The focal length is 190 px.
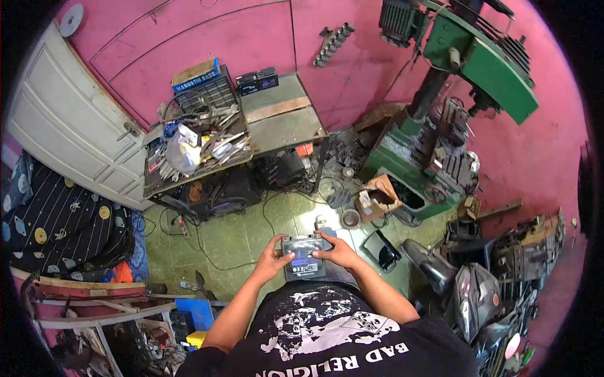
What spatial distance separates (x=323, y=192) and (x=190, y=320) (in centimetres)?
132.3

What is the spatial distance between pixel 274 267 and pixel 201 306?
83.3cm

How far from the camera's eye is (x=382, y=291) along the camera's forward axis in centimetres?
40.1

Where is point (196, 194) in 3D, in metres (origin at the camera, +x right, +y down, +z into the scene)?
(-0.703, 0.037, 1.232)

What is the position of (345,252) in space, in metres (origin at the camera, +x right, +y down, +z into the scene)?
(0.129, 0.168, 0.483)

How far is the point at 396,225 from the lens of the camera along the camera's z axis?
1438 millimetres

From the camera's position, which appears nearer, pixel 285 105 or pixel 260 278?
pixel 260 278

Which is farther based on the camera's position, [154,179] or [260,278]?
[154,179]

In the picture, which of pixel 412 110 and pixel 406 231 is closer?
pixel 412 110

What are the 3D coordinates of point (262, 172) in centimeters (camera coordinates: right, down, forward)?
(-28.7, -14.5, 160.8)

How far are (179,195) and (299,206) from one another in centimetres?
97.0

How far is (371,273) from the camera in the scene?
1.424ft

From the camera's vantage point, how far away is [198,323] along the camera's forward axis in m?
0.799

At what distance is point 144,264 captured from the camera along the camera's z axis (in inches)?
55.50

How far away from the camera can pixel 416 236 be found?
1.442 meters

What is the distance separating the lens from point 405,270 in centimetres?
127.4

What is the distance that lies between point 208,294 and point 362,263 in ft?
4.789

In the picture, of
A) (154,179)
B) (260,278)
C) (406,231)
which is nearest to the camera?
(260,278)

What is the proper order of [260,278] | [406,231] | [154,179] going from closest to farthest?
[260,278] < [154,179] < [406,231]

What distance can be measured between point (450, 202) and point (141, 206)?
256.0 centimetres

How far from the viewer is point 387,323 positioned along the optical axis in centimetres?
25.4

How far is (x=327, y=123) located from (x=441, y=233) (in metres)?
1.434

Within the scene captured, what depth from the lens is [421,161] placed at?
3.397ft
